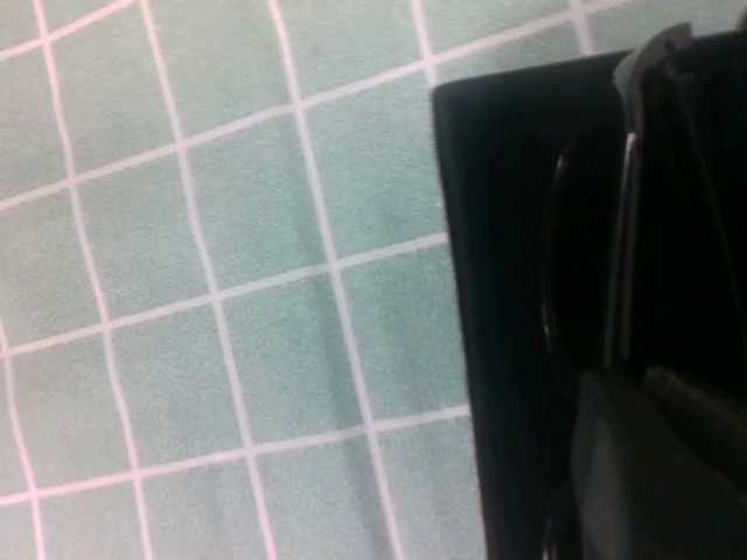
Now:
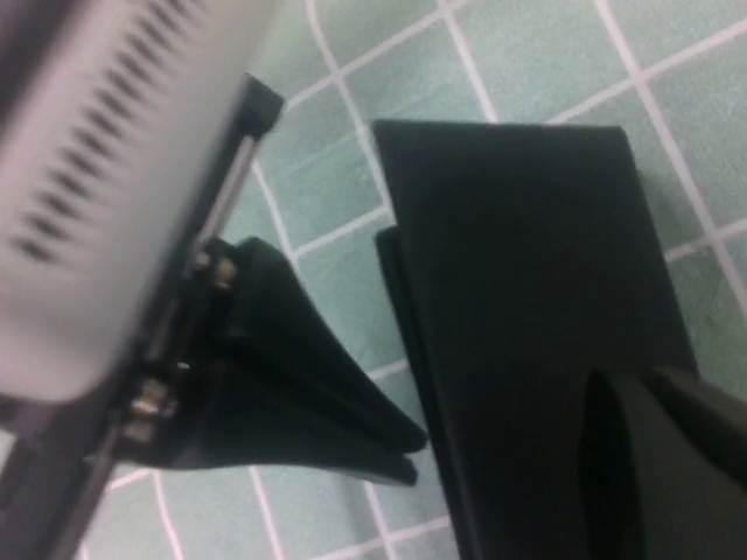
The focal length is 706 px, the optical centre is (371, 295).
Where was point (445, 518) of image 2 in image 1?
[440, 413]
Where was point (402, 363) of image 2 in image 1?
[412, 244]
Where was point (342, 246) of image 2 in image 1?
[358, 102]
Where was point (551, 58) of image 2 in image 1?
out of view
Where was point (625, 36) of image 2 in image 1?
out of view
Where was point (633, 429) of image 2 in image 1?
on the gripper
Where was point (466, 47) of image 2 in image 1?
out of view
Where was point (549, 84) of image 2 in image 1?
out of view
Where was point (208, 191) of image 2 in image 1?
out of view
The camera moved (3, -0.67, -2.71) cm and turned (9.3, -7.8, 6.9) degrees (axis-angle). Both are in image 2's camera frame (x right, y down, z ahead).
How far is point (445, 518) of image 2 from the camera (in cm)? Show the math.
Same point in image 1: (440, 413)
Lens distortion: small
With the camera's turn undone = (440, 413) rotated by (-9.3, 7.8, -6.9) degrees = (566, 524)
Disparity in x = 566 − 445 = 121 px
Pixels from centre = 566 − 371 = 195 px
Depth = (focal length × move right − pixels from centre × move ahead) ÷ disparity = (706 × 3 − 195 × (-2.71)) ÷ 121 = (2118 − (-528.45)) ÷ 121 = 2646.45 ÷ 121 = 21.9 cm
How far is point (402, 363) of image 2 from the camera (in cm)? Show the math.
Same point in image 1: (412, 244)
Lens distortion: small
With the camera's turn undone = (412, 244) rotated by (-9.3, 7.8, -6.9) degrees = (510, 348)
Disparity in x = 510 − 402 = 108 px
Pixels from centre = 510 − 371 = 139 px
Depth = (focal length × move right − pixels from centre × move ahead) ÷ disparity = (706 × 3 − 139 × (-2.71)) ÷ 108 = (2118 − (-376.69)) ÷ 108 = 2494.69 ÷ 108 = 23.1 cm
